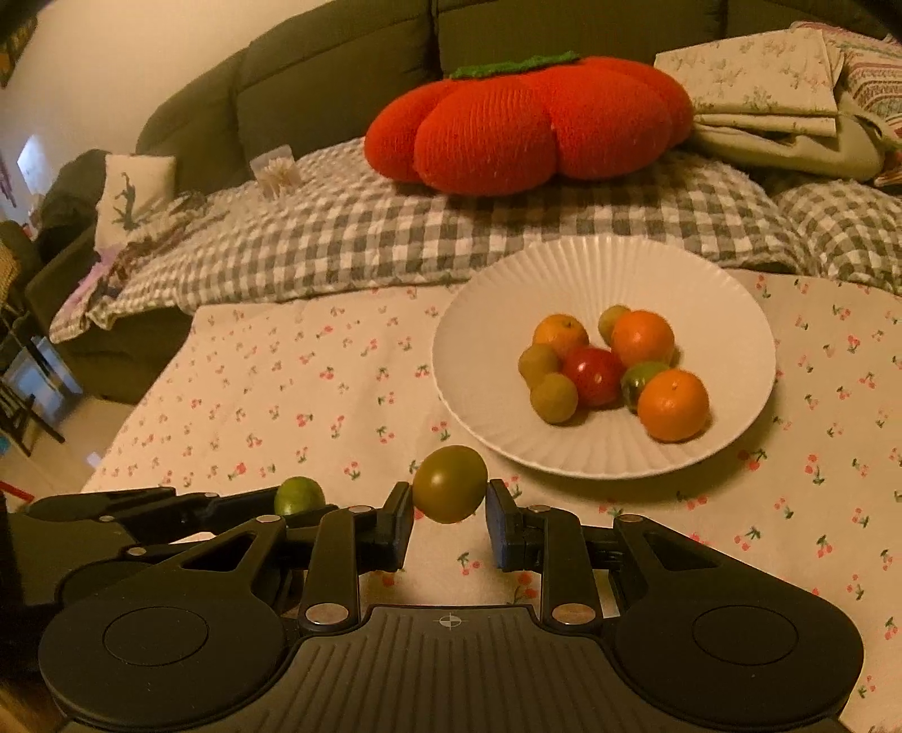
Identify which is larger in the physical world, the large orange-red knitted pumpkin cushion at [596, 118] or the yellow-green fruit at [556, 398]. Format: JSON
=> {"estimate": "large orange-red knitted pumpkin cushion"}
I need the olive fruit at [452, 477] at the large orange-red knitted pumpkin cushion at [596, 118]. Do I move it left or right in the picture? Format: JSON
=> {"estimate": "right"}
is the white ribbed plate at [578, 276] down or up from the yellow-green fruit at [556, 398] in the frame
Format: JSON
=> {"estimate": "up"}
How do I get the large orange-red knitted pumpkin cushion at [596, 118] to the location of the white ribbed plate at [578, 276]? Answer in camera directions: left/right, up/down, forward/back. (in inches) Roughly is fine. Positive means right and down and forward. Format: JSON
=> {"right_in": -1, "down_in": 5, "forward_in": 1}
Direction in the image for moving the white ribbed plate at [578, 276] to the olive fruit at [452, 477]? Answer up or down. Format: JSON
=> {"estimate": "down"}
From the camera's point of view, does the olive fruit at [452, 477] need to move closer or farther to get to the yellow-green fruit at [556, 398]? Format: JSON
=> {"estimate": "farther"}
